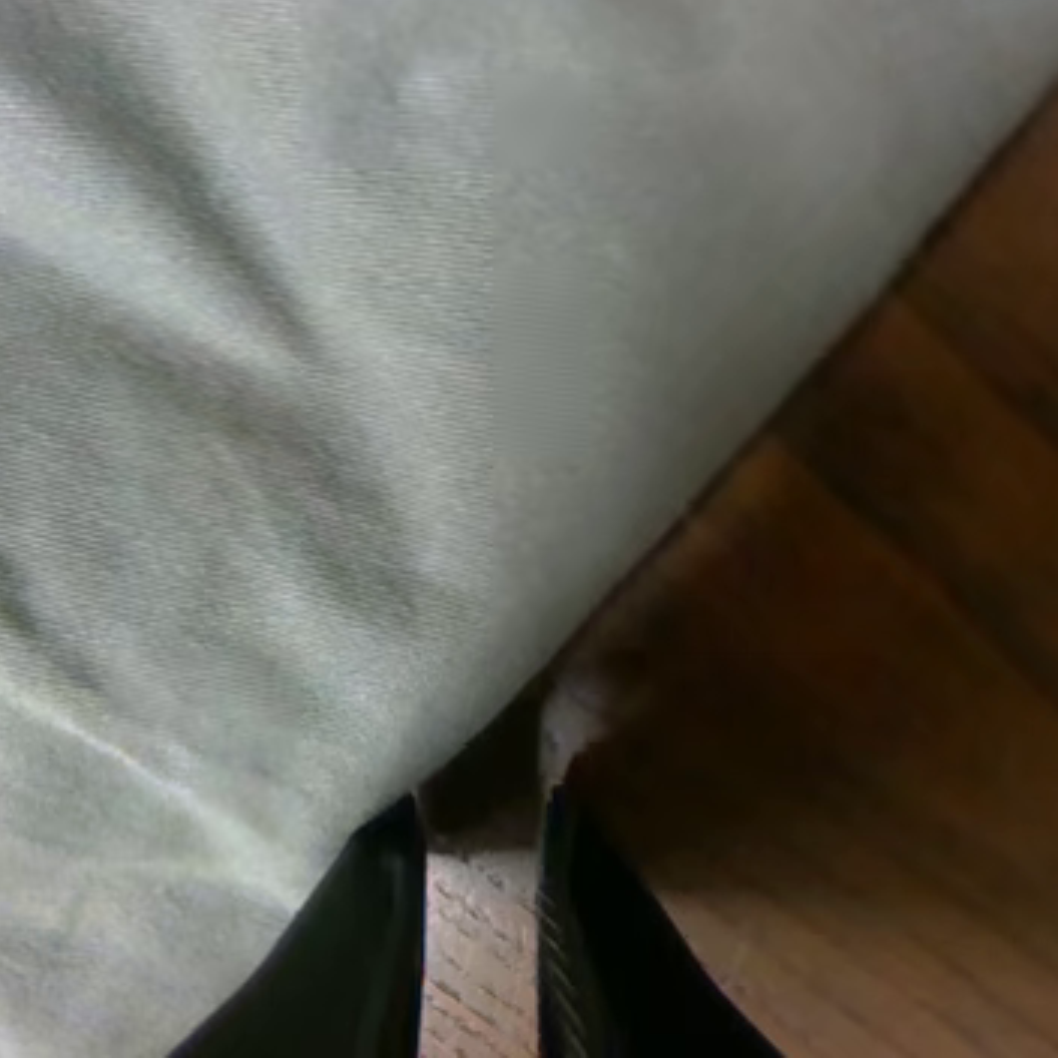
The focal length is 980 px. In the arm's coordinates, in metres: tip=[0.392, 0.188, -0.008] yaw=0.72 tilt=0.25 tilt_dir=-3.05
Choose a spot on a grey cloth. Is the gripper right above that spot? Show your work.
Grey cloth: pixel (169, 335)
Where the gripper would land: (488, 850)
Error right in the picture ≈ -0.030 m
Error up in the picture ≈ 0.050 m
Picture right, in the arm's axes = (cos(yaw), sin(yaw)) = (cos(0.72), sin(0.72)) = (0.752, 0.659)
Picture up, in the arm's axes = (-sin(yaw), cos(yaw)) = (-0.659, 0.752)
Move = error right × picture right + error up × picture up = -0.030 × (0.752, 0.659) + 0.050 × (-0.659, 0.752) = (-0.056, 0.018) m
Goal = tip + move = (0.392, 0.188) + (-0.056, 0.018) = (0.336, 0.206) m
Length of the move = √((-0.056)² + 0.018²) = 0.059 m
Lined up (within 0.02 m)? 0.059 ≥ 0.02, so no
